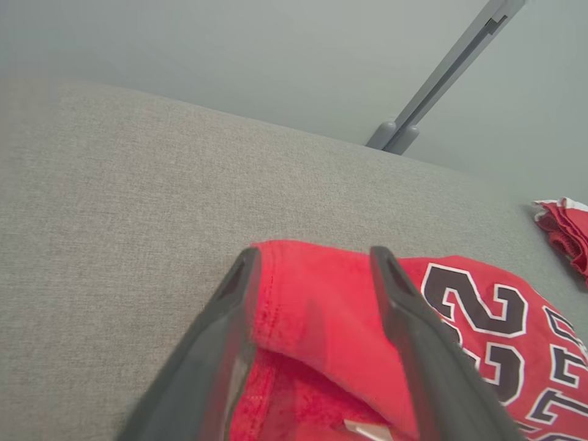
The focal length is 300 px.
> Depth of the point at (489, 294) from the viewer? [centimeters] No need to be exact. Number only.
22
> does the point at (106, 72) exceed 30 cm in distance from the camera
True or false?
True.
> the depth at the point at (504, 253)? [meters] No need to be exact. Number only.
0.35
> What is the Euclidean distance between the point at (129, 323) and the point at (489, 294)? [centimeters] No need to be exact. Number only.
25
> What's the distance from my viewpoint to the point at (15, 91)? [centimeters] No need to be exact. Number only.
27
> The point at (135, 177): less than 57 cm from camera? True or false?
True.
